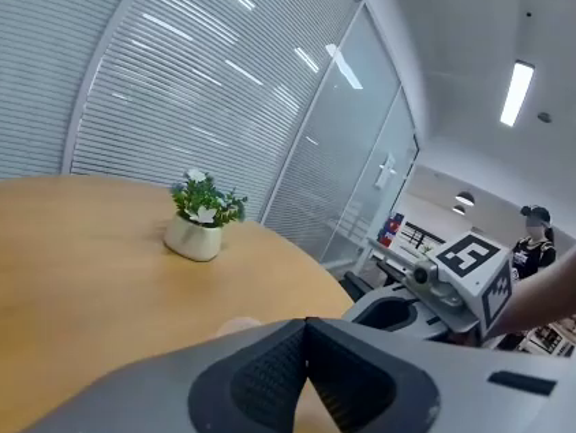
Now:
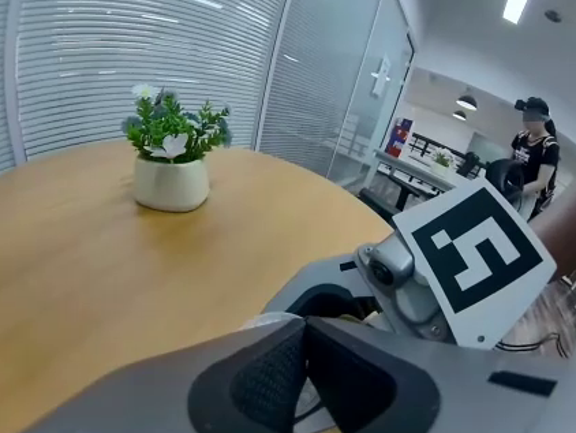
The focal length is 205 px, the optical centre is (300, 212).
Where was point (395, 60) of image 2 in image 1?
[399, 157]
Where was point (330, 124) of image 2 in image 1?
[334, 207]
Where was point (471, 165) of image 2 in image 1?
hidden
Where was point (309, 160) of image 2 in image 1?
[308, 236]
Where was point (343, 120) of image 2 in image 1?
[345, 205]
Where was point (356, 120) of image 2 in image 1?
[360, 206]
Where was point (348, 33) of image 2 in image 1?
[361, 131]
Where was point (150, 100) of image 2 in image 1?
[196, 178]
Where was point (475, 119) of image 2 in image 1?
[473, 214]
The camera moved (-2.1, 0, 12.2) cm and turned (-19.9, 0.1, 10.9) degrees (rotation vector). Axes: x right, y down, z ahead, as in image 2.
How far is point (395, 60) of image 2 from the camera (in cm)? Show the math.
Match in image 1: (399, 157)
Lens distortion: too large to triangulate
Estimated depth ≈ 219.4 cm
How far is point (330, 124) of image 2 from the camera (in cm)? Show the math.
Match in image 1: (334, 207)
Lens distortion: small
With the camera's turn undone = (334, 207) rotated by (19.9, -0.1, -10.9) degrees = (327, 125)
Disparity in x = 327 - 330 = -3 px, too small to triangulate
Estimated depth ≈ 176.8 cm
